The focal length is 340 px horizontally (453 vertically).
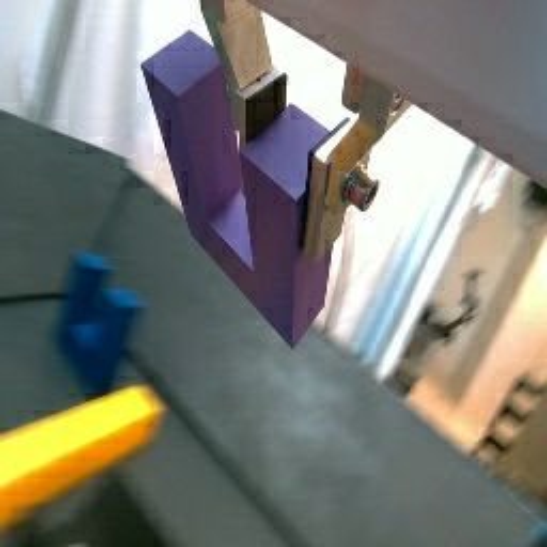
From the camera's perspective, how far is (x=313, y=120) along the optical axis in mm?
138

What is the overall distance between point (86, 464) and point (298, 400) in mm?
264

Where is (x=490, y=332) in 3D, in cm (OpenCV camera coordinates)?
(173.8, 32.9, 257.9)

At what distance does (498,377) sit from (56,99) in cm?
296.0

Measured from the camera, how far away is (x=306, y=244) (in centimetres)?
13.4

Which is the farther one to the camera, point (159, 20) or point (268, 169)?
point (159, 20)

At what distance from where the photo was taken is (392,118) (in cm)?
9.7

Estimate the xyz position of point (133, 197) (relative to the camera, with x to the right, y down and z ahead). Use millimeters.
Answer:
(-257, -113, 643)

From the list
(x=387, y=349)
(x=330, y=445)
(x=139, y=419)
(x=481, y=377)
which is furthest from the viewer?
(x=481, y=377)

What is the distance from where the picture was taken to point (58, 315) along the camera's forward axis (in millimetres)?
489

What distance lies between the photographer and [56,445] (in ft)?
0.960

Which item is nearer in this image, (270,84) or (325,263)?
(270,84)

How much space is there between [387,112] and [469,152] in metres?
0.515

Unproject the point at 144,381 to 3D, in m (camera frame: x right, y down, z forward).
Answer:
(-0.176, 0.114, 0.479)

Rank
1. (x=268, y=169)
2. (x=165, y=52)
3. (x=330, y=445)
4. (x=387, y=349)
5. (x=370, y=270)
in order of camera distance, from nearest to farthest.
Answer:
(x=268, y=169) → (x=165, y=52) → (x=330, y=445) → (x=387, y=349) → (x=370, y=270)

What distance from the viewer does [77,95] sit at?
3.081 ft

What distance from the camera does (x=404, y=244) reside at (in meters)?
0.561

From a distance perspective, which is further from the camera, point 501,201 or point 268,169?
point 501,201

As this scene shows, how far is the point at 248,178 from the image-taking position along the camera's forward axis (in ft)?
0.446

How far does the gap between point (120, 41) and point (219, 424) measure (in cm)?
81.5

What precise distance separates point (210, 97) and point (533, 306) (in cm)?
305.1

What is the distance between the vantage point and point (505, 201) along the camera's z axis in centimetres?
261.0
